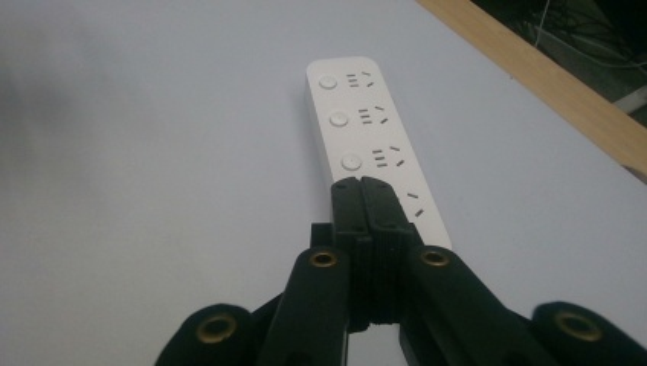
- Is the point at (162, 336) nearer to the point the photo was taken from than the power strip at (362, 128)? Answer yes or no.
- yes
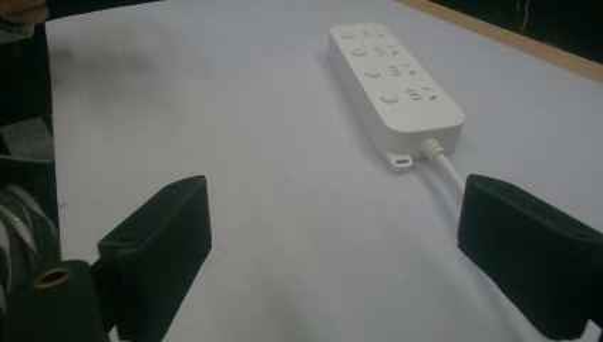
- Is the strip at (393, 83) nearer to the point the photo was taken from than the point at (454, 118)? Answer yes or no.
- no
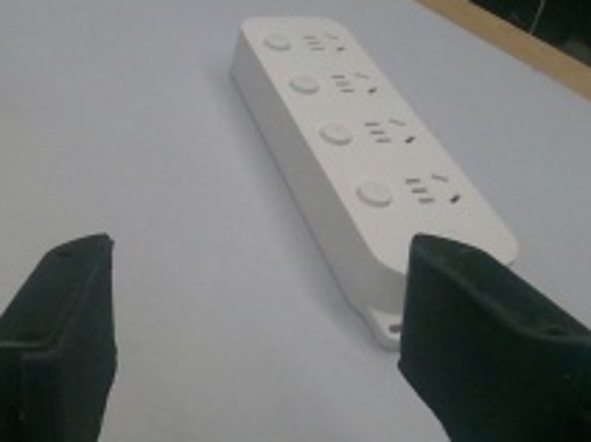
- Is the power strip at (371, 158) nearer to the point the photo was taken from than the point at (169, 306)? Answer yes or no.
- no
